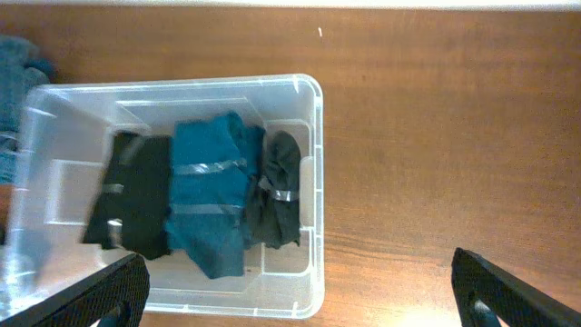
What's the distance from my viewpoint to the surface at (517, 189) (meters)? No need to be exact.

The surface at (517, 189) sits about 0.44 m away.

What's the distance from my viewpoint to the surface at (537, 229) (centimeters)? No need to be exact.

Close to 43 cm.

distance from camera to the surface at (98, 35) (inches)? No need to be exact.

Roughly 22 in.

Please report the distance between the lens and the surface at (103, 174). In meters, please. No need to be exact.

About 0.46 m.

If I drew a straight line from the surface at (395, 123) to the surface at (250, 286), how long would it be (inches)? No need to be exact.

approx 13 in

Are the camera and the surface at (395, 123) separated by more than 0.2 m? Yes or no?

Yes

